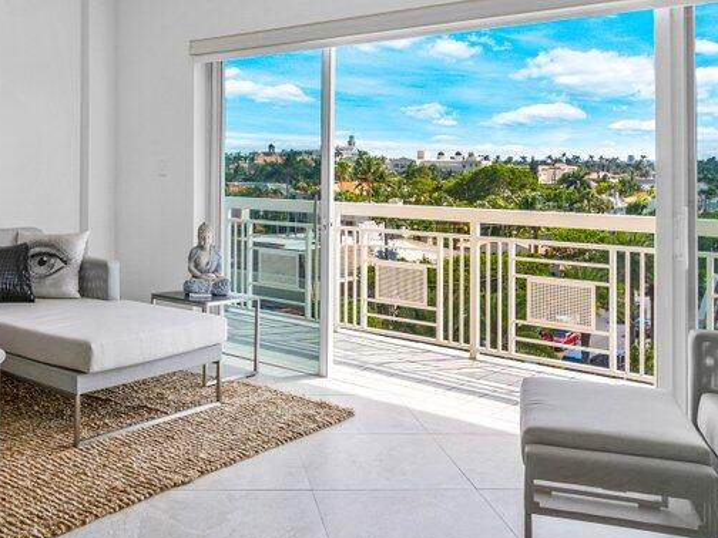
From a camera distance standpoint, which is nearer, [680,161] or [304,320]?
[680,161]

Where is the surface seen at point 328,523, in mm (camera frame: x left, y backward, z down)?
(130, -2912, 864)

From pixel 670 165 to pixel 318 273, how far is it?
1962mm

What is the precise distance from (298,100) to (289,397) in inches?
68.1

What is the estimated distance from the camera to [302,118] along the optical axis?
4776 mm

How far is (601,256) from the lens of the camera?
17.0ft

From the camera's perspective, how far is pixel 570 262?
17.3 feet

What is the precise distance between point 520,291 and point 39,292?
9.85ft

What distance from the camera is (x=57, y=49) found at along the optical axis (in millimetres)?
5115

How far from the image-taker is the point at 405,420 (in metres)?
4.16

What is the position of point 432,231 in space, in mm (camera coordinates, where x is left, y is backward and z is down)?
(-458, -5742, -278)

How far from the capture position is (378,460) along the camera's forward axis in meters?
3.56

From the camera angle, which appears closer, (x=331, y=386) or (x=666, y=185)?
(x=666, y=185)

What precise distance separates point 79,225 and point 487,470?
10.6 ft

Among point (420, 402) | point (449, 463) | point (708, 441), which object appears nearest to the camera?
point (708, 441)

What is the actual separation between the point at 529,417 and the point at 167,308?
91.3 inches

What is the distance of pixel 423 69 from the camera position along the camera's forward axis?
244 inches

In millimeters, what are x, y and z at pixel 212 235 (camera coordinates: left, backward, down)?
(947, -5086, -219)

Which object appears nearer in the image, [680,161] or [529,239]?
[680,161]

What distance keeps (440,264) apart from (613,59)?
1.77 meters

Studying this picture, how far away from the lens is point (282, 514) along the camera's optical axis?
295cm

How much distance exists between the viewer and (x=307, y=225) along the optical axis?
482 centimetres

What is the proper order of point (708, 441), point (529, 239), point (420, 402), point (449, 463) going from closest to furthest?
1. point (708, 441)
2. point (449, 463)
3. point (420, 402)
4. point (529, 239)
